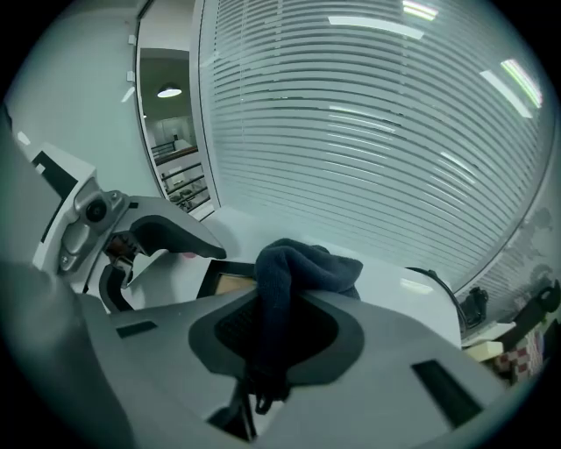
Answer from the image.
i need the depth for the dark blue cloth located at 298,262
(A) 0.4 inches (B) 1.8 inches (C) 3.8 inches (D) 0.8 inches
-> C
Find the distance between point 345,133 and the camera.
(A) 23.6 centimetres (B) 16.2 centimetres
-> A
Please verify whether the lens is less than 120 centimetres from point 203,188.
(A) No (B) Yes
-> A
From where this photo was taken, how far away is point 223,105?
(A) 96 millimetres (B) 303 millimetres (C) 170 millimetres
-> B
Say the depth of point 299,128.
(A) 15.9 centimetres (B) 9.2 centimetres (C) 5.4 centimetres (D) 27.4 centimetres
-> D
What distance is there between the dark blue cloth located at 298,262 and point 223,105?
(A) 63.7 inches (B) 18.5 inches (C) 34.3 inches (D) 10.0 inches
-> B
